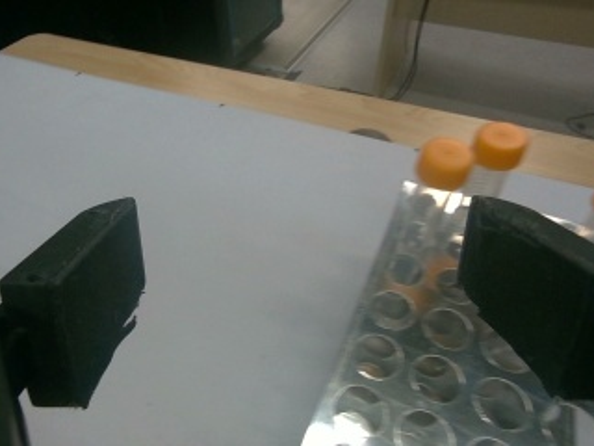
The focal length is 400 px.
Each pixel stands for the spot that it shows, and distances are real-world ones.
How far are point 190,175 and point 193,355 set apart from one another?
0.165 m

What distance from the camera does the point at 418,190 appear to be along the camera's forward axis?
0.231 meters

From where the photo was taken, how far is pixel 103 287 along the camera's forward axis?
7.4 centimetres

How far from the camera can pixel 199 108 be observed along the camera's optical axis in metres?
0.416

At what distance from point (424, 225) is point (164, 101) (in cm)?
33.2

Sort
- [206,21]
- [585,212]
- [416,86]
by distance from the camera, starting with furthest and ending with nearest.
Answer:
[416,86] > [206,21] > [585,212]

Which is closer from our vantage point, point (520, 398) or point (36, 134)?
point (520, 398)

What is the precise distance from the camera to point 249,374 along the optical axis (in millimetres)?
233

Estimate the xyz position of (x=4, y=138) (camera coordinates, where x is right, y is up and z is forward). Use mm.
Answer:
(-294, 85, 385)

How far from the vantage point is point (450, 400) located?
6.03 inches

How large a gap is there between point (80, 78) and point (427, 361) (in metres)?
0.484

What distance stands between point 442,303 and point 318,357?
0.090m

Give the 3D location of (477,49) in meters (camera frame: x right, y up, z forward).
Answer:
(0.866, 0.835, 1.983)

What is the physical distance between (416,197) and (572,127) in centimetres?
168.8

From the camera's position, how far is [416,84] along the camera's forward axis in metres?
1.769

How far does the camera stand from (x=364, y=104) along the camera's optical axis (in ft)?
1.498

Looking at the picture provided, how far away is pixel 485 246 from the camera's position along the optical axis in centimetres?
8.9

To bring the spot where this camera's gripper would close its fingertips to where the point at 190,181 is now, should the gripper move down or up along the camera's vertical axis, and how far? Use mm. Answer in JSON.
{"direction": "up", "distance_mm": 43}

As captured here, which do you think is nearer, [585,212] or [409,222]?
[409,222]

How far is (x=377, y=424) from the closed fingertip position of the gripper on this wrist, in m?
0.080

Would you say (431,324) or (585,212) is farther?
(585,212)

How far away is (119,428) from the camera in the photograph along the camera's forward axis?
212 millimetres

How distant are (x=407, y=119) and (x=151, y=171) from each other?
26.9 centimetres

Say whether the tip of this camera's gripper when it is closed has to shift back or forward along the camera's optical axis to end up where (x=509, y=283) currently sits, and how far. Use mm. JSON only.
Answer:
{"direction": "back", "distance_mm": 28}

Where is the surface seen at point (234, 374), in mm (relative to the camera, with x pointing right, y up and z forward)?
(-36, -88, 233)

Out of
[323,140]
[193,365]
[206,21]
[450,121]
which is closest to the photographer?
[193,365]

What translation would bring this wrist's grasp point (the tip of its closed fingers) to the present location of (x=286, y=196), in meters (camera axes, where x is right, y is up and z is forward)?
(-0.011, 0.029, 0.218)
